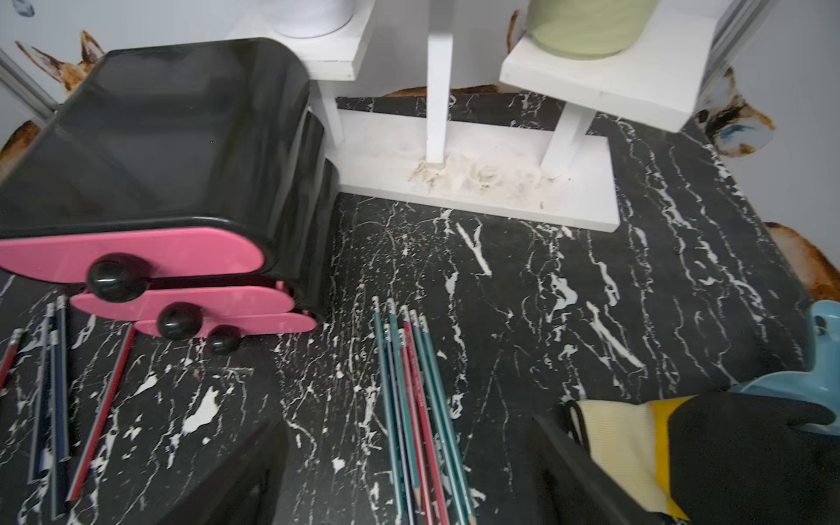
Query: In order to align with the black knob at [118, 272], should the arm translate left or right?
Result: Should be left.
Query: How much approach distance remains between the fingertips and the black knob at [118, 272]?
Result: Still 0.100 meters.
